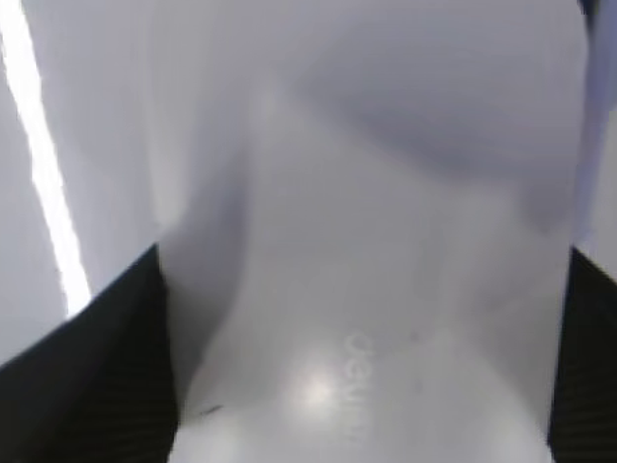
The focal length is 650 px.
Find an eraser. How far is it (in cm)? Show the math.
Location: (363, 151)
Endpoints: (155, 210), (566, 210)
Size in pixels = 566 − 155 = 411 px
Real size ≈ 6.0 cm
Distance from the camera = focal length × real size / size in pixels = 650 × 6.0 / 411 = 9.5 cm
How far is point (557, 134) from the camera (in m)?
0.092
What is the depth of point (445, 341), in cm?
10.0
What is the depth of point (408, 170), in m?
0.093
